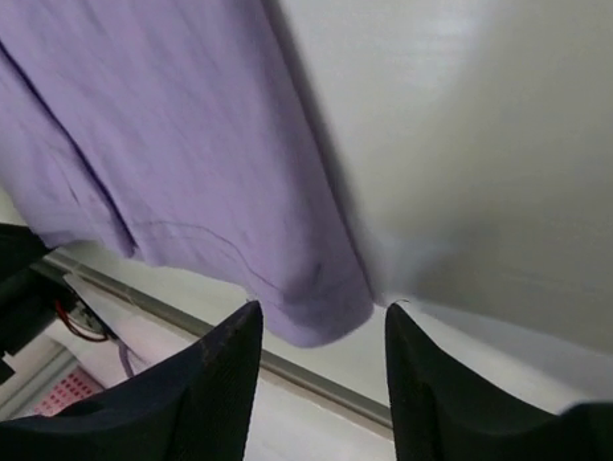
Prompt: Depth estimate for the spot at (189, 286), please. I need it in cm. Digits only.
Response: 27.0

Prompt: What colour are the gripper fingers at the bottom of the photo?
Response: Black

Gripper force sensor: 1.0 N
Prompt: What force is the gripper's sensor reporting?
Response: The gripper's force sensor reports 1.0 N.

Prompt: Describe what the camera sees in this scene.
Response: A piece of purple fabric lies on a pale, smooth surface, with one corner reaching down between two black gripper fingers. Along the lower left there is a metallic strip at the surface's edge, and beyond it some dark equipment with wires and a small pink patterned item.

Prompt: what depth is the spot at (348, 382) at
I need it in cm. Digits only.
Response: 22.5

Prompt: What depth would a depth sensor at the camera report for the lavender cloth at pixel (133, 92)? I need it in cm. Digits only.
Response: 16.4

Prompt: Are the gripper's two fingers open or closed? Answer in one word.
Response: Open

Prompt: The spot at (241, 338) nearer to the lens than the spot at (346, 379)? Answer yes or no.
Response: Yes.

